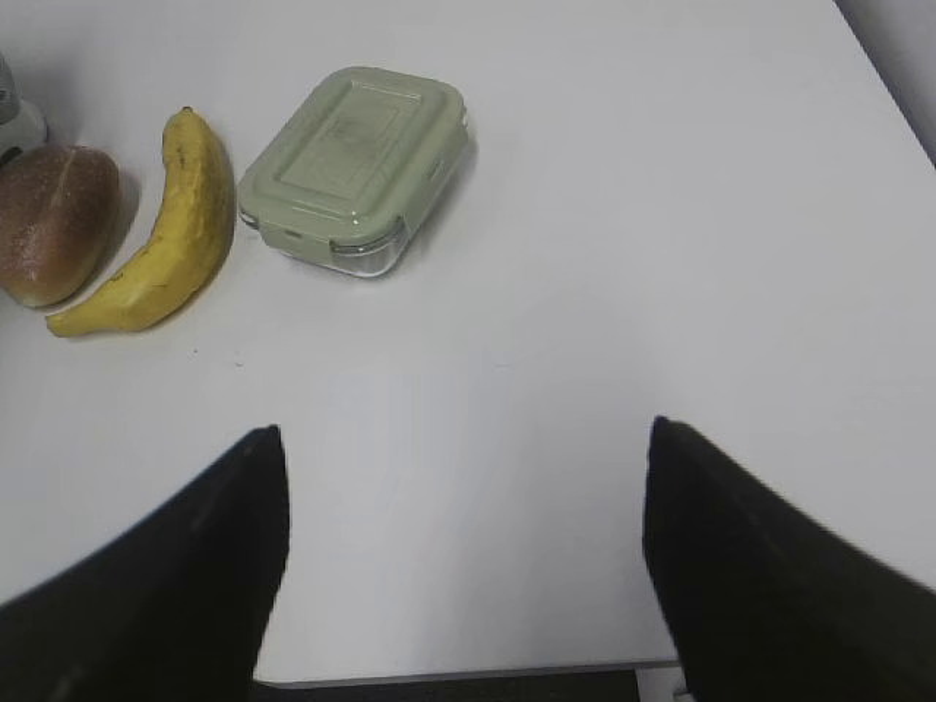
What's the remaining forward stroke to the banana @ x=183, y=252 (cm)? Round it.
30 cm.
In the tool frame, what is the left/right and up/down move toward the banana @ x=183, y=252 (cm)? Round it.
16 cm left, then 6 cm down.
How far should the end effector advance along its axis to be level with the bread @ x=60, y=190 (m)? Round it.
0.32 m.
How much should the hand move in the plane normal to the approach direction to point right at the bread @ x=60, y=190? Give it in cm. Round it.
23 cm left, then 3 cm down.
